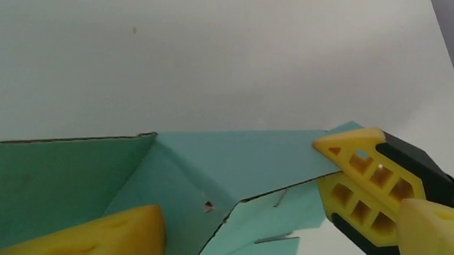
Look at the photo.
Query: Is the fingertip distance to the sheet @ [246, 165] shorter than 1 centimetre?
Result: No.
